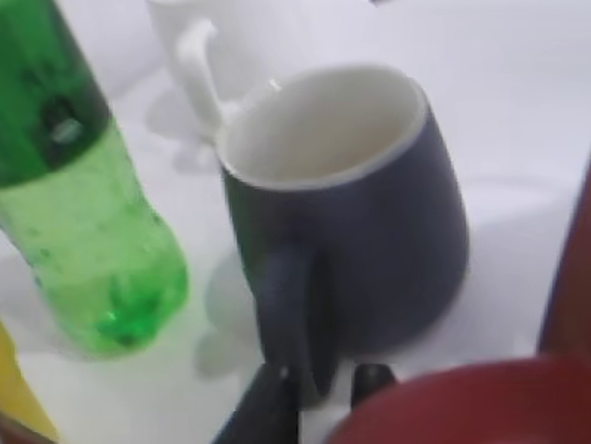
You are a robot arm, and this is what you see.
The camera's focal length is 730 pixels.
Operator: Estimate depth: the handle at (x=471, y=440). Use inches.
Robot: 2.6 inches
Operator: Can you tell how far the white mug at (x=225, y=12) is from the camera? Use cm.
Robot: 38.5 centimeters
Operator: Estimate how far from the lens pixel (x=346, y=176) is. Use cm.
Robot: 23.3 centimeters
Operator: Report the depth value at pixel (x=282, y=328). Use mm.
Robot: 223 millimeters
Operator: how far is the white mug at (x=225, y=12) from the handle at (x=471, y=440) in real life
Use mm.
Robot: 347 millimeters
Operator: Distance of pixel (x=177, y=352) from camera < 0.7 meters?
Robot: yes
